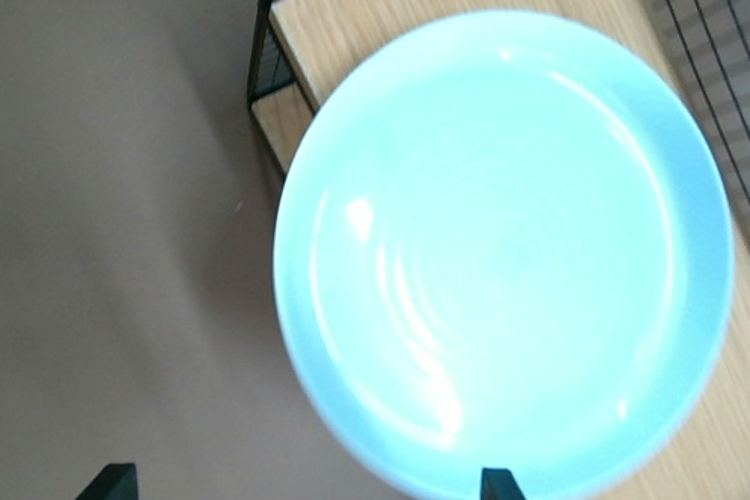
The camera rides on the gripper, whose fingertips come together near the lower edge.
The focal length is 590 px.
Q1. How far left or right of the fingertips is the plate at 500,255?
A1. 6.7 cm right.

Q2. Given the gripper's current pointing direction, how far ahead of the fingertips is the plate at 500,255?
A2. It's 6.4 cm.

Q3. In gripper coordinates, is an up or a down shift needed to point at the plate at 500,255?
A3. Shift up.

